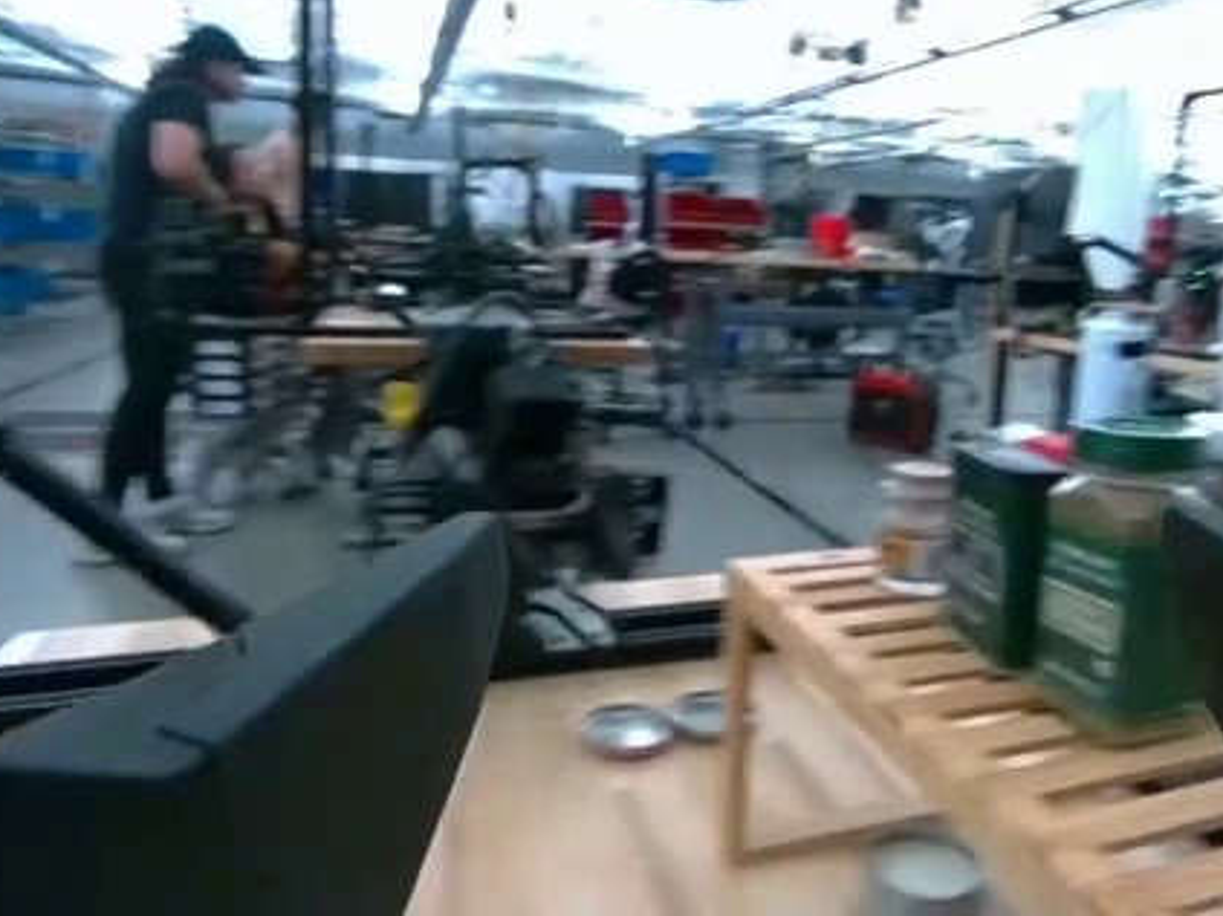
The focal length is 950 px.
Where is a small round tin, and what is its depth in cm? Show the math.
Position in the image: (623, 726)
Endpoints: (582, 731), (672, 731)
Span in the image = 672 - 582 = 90 px
Actual span ≈ 6.0 cm
Distance = focal length × actual span / span in the image = 950 × 6.0 / 90 = 63.3 cm
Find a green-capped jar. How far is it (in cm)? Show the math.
Position in the image: (1111, 666)
Endpoints: (1118, 738), (1121, 420)
Span in the image = √((1121 - 1118)² + (738 - 420)²) = 318 px
Actual span ≈ 10.7 cm
Distance = focal length × actual span / span in the image = 950 × 10.7 / 318 = 32.0 cm
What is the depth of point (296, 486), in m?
3.502
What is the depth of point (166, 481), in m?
2.903
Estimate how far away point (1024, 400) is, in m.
4.510
